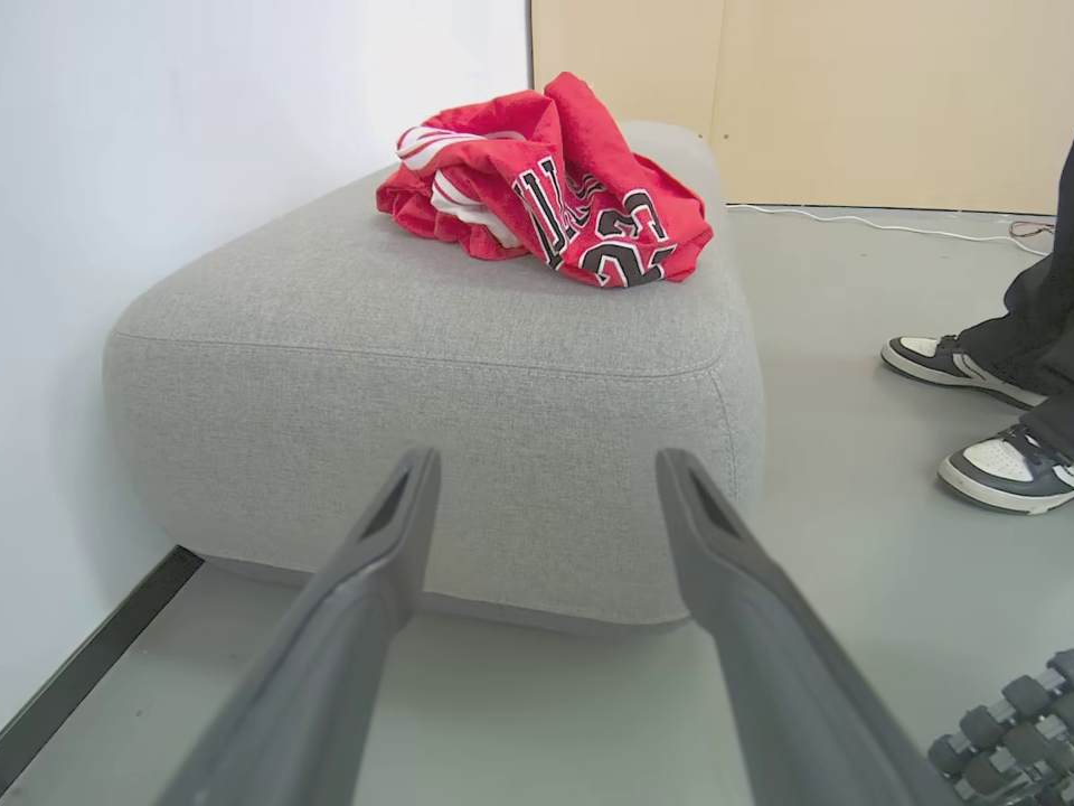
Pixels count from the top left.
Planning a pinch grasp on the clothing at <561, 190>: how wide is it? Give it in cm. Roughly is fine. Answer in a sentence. To fit around the clothing at <561, 190>, the fingers should spread 14 centimetres.
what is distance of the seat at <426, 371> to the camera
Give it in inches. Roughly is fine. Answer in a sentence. The seat at <426, 371> has a depth from the camera of 14 inches.
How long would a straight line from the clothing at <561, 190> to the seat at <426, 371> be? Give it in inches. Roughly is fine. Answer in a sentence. The straight-line distance between the clothing at <561, 190> and the seat at <426, 371> is 6 inches.
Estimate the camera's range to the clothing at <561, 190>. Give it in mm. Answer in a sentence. The clothing at <561, 190> is at a depth of 383 millimetres.
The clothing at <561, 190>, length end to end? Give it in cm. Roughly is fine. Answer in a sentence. At full length, the clothing at <561, 190> measures close to 24 centimetres.
